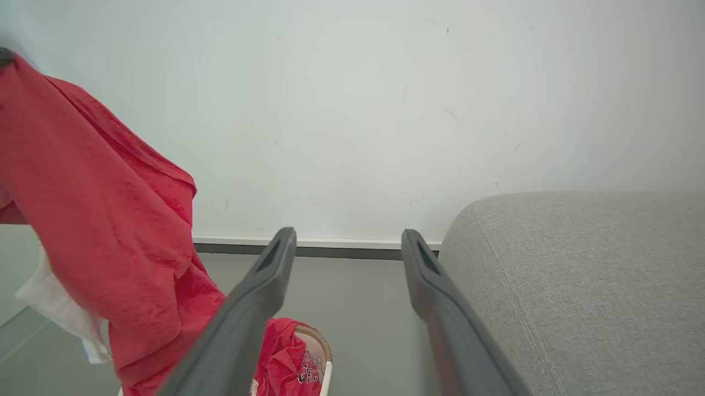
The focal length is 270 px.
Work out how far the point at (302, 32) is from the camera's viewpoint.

It's about 56.9 centimetres away.

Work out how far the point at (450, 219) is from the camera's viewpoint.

It's about 74.9 centimetres away.

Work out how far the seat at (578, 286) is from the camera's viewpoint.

It's about 25.3 centimetres away.

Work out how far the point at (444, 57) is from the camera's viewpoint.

It's about 55.5 centimetres away.

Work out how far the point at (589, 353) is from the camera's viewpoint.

It's about 20.5 centimetres away.

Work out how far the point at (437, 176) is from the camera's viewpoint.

It's about 69.1 centimetres away.

